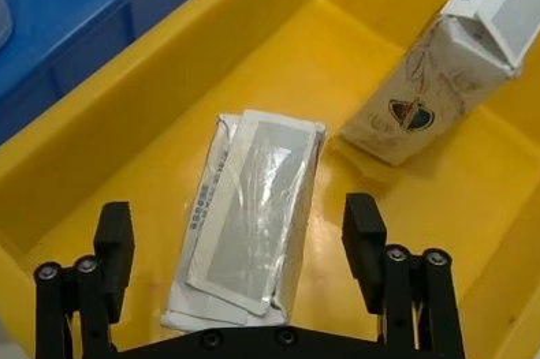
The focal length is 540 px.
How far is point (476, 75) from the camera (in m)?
0.186
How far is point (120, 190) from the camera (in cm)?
25.8
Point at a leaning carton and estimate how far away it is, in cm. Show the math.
Pixel: (461, 53)
Edge pixels: (430, 23), (505, 81)
Size in the image = √((505 − 430)² + (81 − 23)²) = 95 px
Real size ≈ 3.2 cm
Distance from the camera = focal length × real size / size in the image = 540 × 3.2 / 95 = 18.2 cm
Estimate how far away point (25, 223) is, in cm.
22.1
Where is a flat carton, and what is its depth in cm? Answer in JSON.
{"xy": [256, 168], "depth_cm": 15.4}
